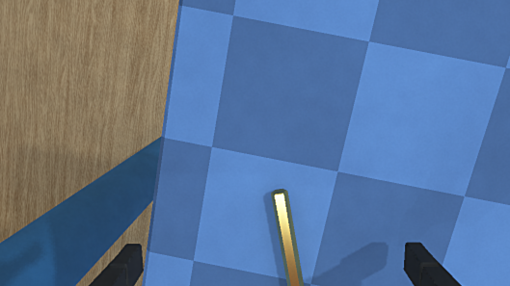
Input: How far across, left or right, is the driver bit at (289, 253) from the jaws?
Output: 0.007 meters to the right or so.
Input: Please give the horizontal and the vertical move that line up the jaws with the surface at (312, 275).
Output: 0.018 meters to the right and 0.017 meters down should do it.
Input: Determine, in the wrist camera frame, whether the TCP must shift up or down to point straight at the surface at (243, 73).
Output: Up.
Input: How far in the gripper's pointing direction does the driver bit at (289, 253) lie beyond the fingertips?
Output: About 0.009 meters.
